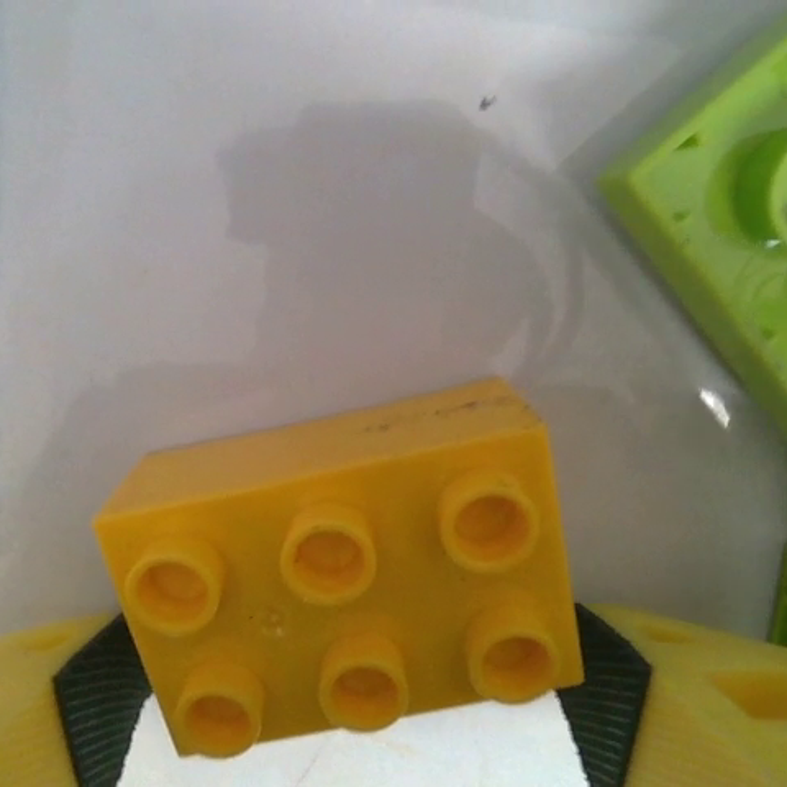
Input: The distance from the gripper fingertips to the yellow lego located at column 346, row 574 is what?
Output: 3.1 cm
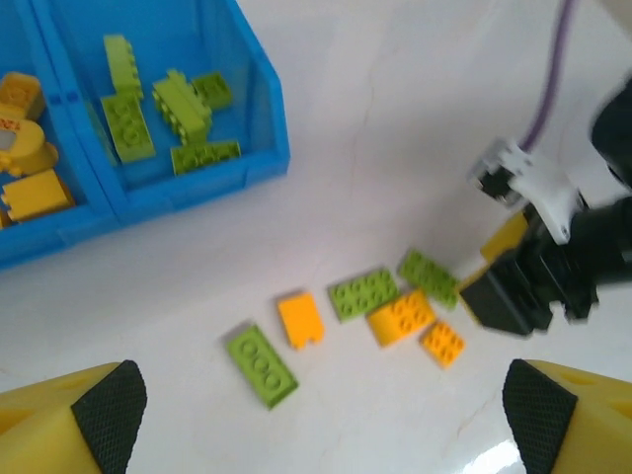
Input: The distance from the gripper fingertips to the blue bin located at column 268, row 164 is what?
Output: 26.9 cm
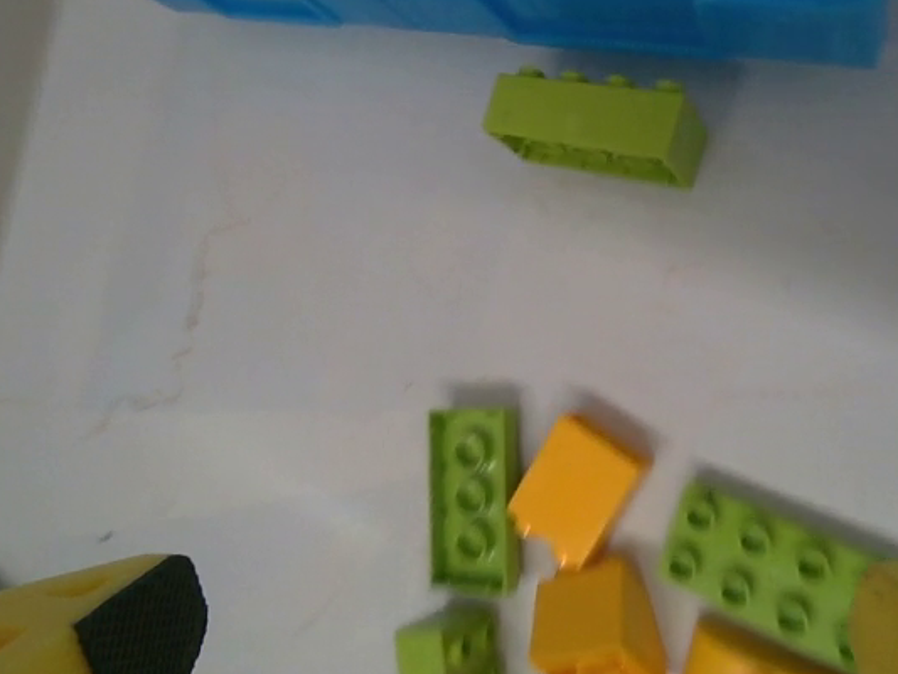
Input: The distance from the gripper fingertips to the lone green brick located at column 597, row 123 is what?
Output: 14.8 cm
